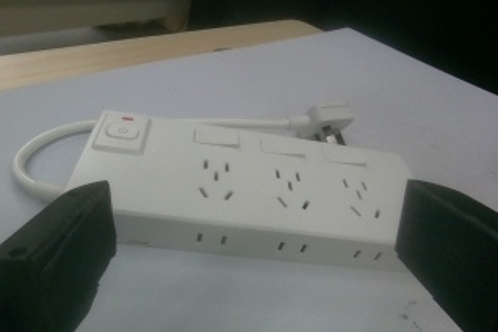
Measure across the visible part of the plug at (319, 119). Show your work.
Real span ≈ 4.1 cm
Opposite edges: (298, 116), (348, 124)
Span in the image = sqrt((348 - 298)^2 + (124 - 116)^2) = 51 px
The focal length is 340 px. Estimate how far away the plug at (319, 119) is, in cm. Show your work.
Distance from the camera = focal length * real span / span in the image = 340 * 4.1 / 51 = 27.3 cm
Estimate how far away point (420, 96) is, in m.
0.408
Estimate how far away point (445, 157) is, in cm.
30.9
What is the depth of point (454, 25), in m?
0.717
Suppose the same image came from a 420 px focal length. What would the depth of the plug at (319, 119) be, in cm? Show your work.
Distance from the camera = focal length * real span / span in the image = 420 * 4.1 / 51 = 33.8 cm
